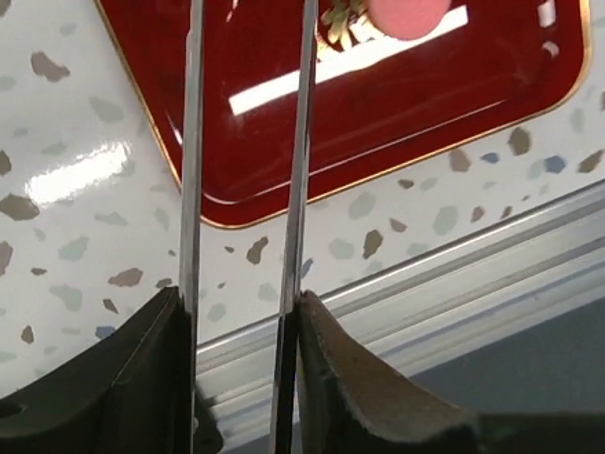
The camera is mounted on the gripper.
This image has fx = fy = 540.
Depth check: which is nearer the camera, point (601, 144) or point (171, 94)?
Point (171, 94).
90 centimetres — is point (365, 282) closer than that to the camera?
Yes.
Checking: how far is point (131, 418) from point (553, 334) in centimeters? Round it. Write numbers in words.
Thirty-nine centimetres.
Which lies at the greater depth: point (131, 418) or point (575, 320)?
Point (575, 320).
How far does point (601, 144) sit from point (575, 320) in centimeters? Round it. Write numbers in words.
Thirteen centimetres.
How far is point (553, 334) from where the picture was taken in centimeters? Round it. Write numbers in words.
Forty-one centimetres.
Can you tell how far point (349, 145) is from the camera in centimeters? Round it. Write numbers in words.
Thirty-one centimetres.
